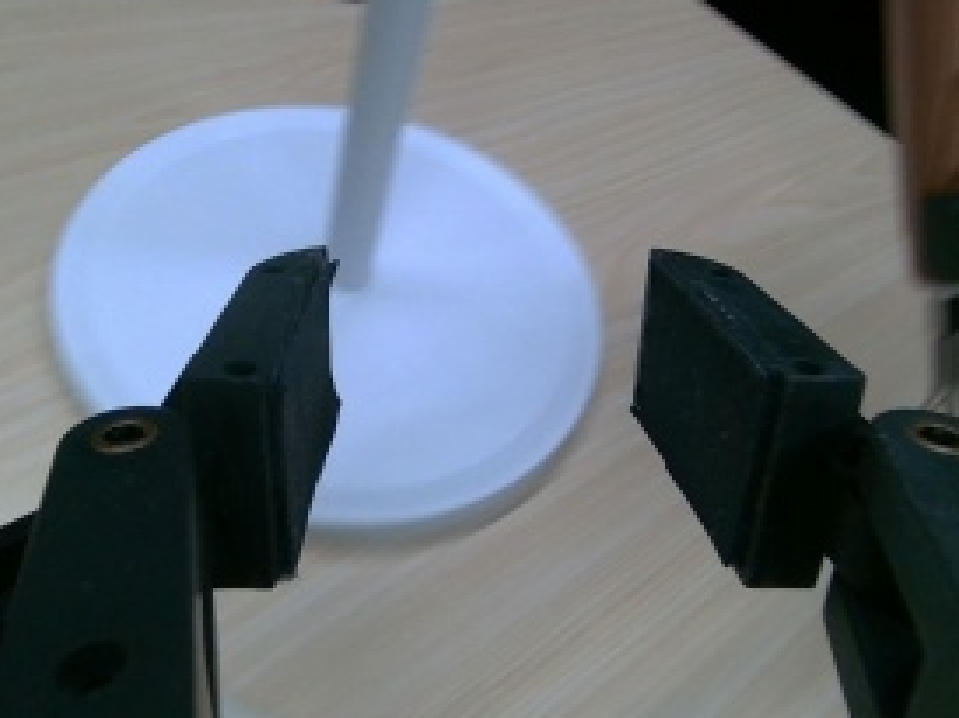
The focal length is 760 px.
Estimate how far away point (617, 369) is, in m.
0.311
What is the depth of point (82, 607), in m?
0.053
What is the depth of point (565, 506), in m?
0.265
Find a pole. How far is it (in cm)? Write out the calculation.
Position in the image: (386, 85)
Endpoints: (353, 82), (412, 92)
Size in the image = √((412 - 353)² + (92 - 82)²) = 60 px
Physical size ≈ 1.8 cm
Distance from the camera = focal length · physical size / size in the image = 760 · 1.8 / 60 = 22.8 cm
